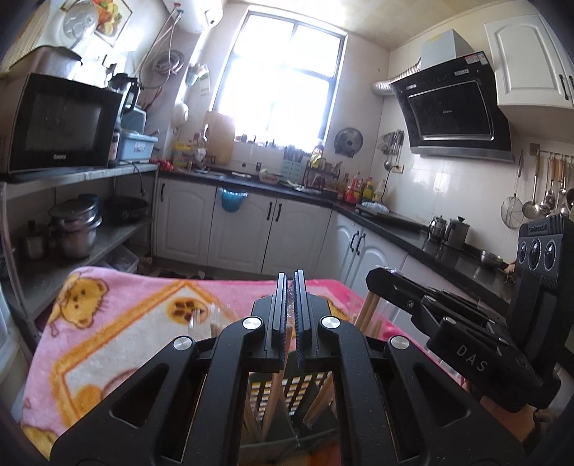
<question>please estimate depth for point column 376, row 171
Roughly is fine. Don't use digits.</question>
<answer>six feet</answer>
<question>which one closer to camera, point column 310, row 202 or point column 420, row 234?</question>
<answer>point column 420, row 234</answer>
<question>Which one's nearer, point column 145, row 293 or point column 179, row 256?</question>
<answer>point column 145, row 293</answer>
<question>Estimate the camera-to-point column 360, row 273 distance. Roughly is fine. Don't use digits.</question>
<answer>four feet</answer>
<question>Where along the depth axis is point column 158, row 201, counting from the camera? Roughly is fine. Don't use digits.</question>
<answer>four feet</answer>
